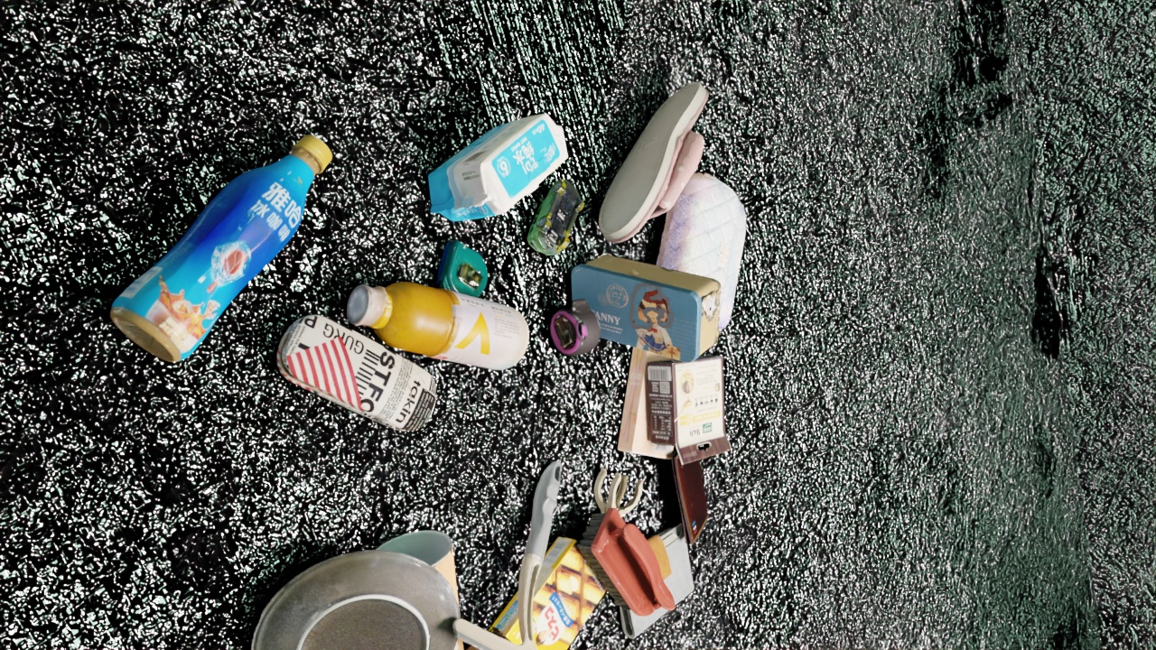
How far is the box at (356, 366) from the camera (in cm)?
75.2
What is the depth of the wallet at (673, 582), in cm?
106.8
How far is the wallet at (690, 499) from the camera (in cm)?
111.1
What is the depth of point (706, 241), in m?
1.068
